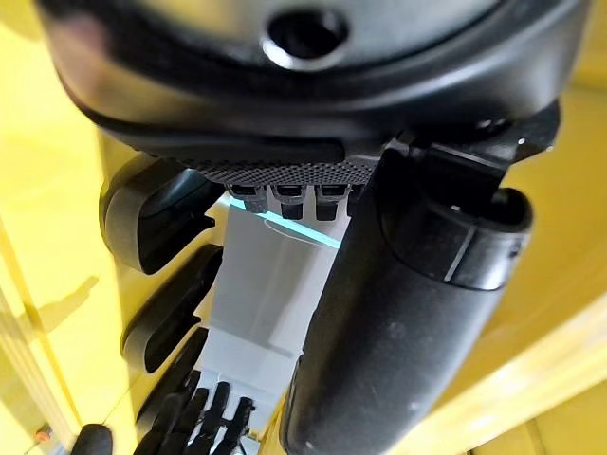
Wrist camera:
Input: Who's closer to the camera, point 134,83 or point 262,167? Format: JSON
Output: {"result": "point 134,83"}
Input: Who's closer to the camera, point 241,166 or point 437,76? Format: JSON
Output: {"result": "point 437,76"}
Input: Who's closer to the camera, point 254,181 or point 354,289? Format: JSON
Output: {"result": "point 354,289"}
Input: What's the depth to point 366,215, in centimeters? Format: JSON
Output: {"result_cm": 7}
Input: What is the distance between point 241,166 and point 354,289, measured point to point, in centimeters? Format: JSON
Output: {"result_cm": 5}
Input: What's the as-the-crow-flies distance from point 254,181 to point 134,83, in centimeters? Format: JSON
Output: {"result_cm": 5}
